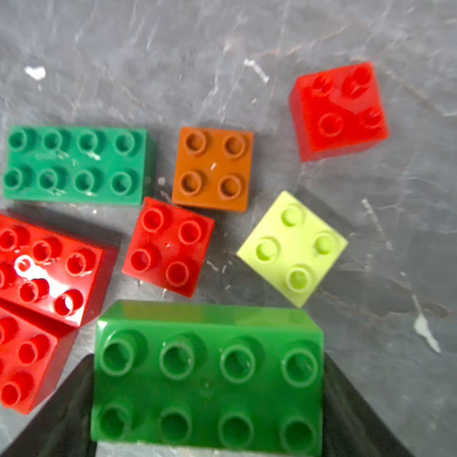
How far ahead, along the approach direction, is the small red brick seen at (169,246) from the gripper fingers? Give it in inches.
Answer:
1.5 inches.
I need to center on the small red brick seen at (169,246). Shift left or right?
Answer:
Left.
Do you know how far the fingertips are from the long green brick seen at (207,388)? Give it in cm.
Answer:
1.7 centimeters.
